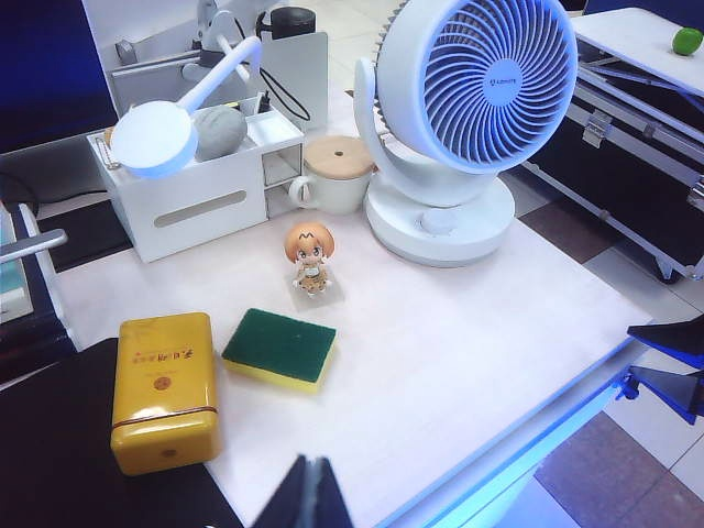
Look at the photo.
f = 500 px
Give me the width of the sponge seen at (282, 351), please. In mm, please. Number only.

71

What is the longest measurement of the sponge seen at (282, 351) in mm? Number only.

105

